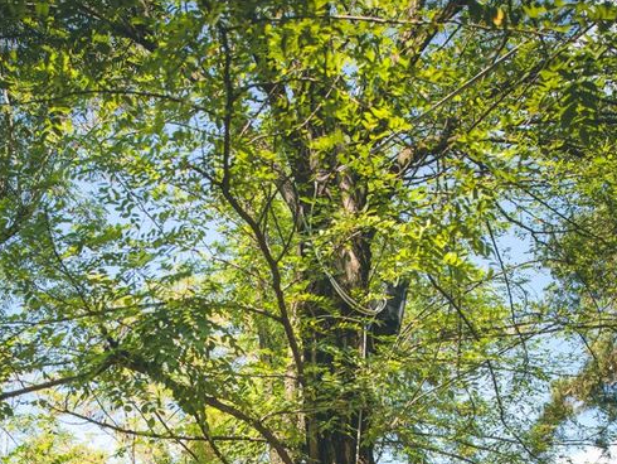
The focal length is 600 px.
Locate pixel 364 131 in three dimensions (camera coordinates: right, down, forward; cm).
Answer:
(28, -51, 312)

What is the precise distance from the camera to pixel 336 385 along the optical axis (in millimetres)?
3430

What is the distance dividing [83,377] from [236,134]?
1.32m

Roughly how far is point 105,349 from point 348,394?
5.14ft

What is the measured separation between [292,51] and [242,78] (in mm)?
682

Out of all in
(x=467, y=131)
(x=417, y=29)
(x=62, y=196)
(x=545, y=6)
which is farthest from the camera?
(x=62, y=196)

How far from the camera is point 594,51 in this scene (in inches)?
99.2

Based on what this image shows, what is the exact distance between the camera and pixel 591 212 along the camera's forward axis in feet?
17.6

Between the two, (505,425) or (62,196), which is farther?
(62,196)

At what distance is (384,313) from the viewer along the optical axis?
14.2ft

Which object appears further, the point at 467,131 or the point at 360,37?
the point at 467,131

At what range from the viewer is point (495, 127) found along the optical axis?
3.34 metres

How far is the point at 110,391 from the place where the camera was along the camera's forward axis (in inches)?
123

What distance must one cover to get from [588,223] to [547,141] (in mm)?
1409

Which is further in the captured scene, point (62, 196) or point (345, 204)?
point (62, 196)

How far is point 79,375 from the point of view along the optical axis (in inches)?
98.7

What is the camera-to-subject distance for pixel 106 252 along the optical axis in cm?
313

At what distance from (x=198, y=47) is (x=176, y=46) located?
88mm

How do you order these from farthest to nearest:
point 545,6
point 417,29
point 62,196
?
point 62,196
point 417,29
point 545,6

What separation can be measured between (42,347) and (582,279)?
155 inches

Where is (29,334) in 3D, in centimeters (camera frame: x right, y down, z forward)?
(-164, 60, 343)

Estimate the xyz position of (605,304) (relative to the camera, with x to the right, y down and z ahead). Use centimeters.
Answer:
(249, 61, 518)

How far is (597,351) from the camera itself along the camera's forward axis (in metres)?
10.0
